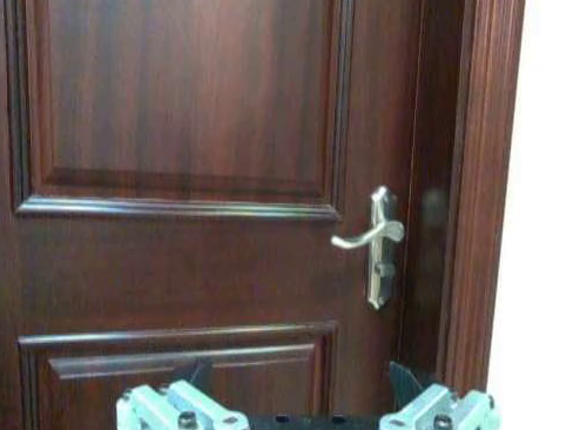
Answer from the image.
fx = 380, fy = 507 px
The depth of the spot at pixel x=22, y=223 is 0.47 m.
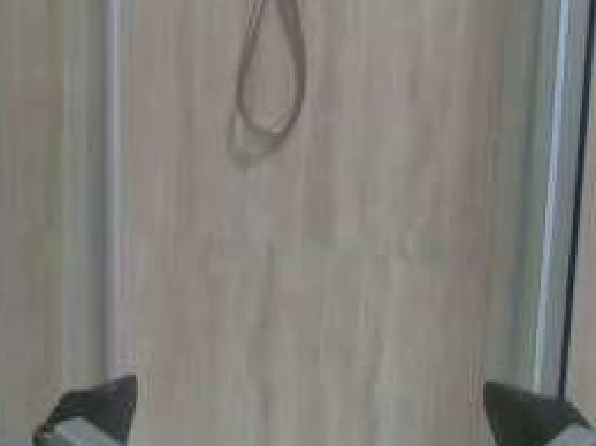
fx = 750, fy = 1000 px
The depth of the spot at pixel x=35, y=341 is 1.18 m.
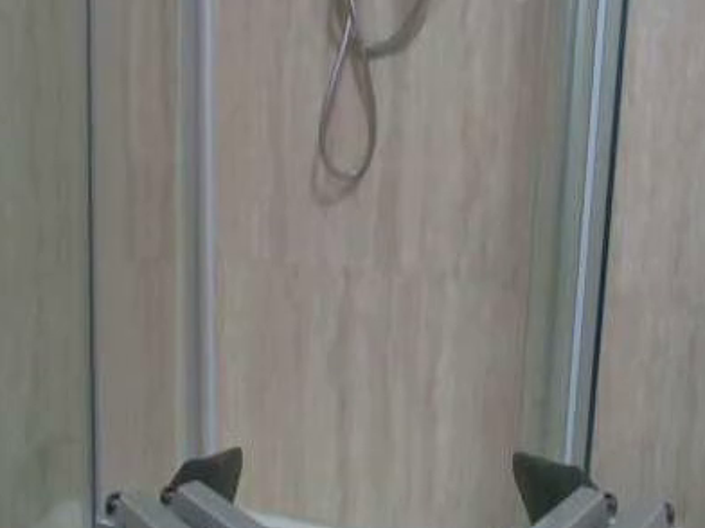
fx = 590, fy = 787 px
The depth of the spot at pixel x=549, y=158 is 1.08 m.
